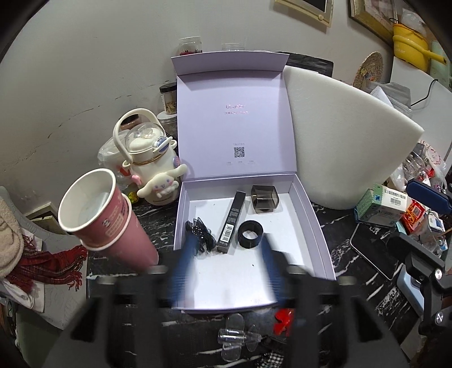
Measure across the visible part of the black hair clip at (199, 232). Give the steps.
Physical size: about 5.7 cm
Edges: (195, 219), (205, 250)
Size in the image = sqrt((205 - 195)^2 + (250 - 219)^2) = 33 px
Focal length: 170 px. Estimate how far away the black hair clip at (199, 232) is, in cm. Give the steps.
Distance from the camera = focal length * physical size / size in the image = 170 * 5.7 / 33 = 29.4 cm
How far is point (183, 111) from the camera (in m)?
0.300
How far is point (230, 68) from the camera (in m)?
0.286
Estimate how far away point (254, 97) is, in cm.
29.9
